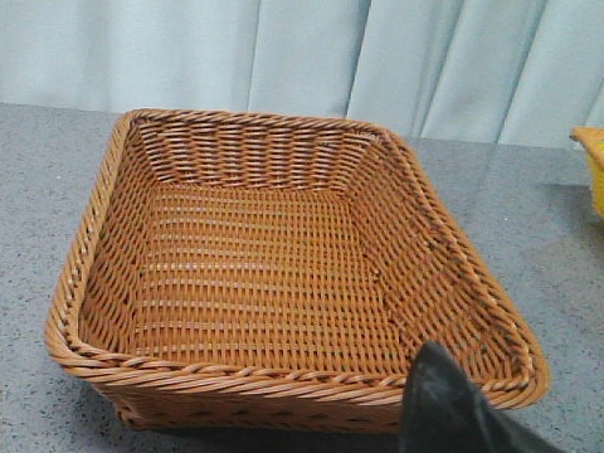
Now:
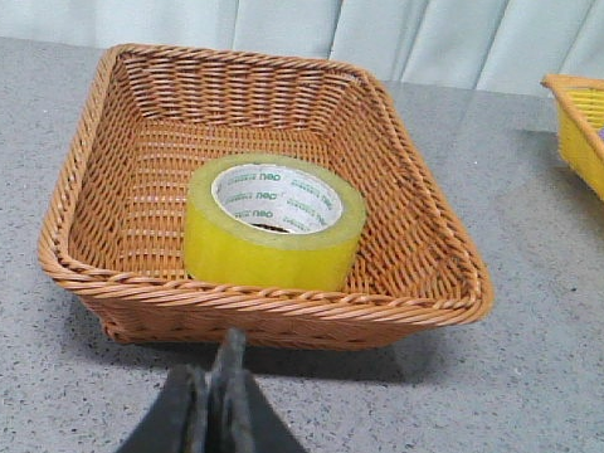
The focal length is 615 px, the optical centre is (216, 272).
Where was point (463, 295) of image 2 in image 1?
[514, 372]
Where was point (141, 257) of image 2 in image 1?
[157, 330]
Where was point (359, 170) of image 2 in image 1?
[385, 232]
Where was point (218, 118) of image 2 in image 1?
[235, 180]
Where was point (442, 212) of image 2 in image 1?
[481, 278]
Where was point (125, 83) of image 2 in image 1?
[139, 148]
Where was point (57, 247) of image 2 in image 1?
[66, 328]
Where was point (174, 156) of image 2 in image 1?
[191, 221]
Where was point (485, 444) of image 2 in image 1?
out of view
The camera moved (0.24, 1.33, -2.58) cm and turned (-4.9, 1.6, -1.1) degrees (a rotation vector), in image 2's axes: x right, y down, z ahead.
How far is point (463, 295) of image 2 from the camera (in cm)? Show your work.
In image 1: (514, 372)
Lens distortion: small
Corrected for the turn = (514, 372) rotated by (4.9, -1.6, 1.1) degrees = (489, 323)
Disparity in y = 323 - 295 = 28 px
Pixels from centre = 323 - 272 = 51 px
Depth = (focal length × move down - pixels from centre × move ahead) / disparity = (615 × 1.33 - 51 × (-2.58)) / 28 = (817.95 - (-131.58)) / 28 = 949.53 / 28 = 33.9 cm
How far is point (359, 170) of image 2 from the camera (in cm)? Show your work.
In image 1: (385, 232)
Lens distortion: small
Corrected for the turn = (385, 232) rotated by (4.9, -1.6, 1.1) degrees = (369, 182)
Disparity in y = 182 - 170 = 12 px
Pixels from centre = 182 - 272 = -90 px
Depth = (focal length × move down - pixels from centre × move ahead) / disparity = (615 × 1.33 - (-90) × (-2.58)) / 12 = (817.95 - 232.2) / 12 = 585.75 / 12 = 48.8 cm
